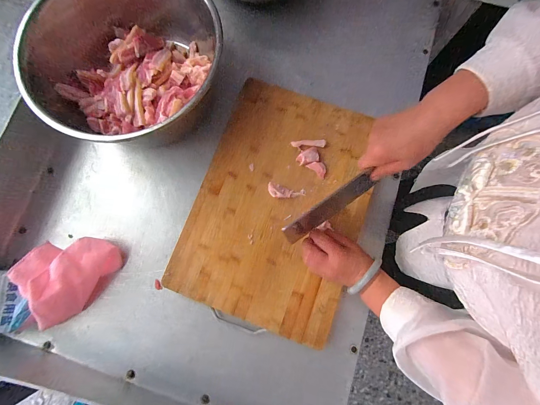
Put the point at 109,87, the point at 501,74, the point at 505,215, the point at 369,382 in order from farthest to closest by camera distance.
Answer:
the point at 369,382
the point at 109,87
the point at 501,74
the point at 505,215

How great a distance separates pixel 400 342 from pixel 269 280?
213mm

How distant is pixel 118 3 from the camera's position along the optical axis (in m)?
0.61

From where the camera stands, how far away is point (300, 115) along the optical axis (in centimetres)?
48.5

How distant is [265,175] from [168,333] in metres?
0.34

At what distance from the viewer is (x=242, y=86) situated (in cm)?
50.4

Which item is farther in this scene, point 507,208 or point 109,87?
point 109,87

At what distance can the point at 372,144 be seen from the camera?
1.030 ft

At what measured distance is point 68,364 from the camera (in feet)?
1.41

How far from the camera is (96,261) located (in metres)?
0.43

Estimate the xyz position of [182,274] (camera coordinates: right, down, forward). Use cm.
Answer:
(-15.8, 12.9, 43.3)

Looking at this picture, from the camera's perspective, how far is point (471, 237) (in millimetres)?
206

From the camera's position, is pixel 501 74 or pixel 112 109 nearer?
pixel 501 74

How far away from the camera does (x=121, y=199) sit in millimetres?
482

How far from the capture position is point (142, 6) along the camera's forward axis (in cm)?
62.6

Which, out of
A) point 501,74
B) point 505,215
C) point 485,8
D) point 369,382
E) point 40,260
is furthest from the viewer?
point 369,382

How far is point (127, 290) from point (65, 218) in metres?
0.20

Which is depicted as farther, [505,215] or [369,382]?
[369,382]

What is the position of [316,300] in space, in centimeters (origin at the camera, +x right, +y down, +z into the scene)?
(8.2, 17.3, 42.7)

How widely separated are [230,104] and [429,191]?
397 mm

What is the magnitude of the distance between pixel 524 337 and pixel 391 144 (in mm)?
217

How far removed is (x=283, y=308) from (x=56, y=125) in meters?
0.47

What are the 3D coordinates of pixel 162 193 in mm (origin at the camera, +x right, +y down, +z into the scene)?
(-216, -18, 487)
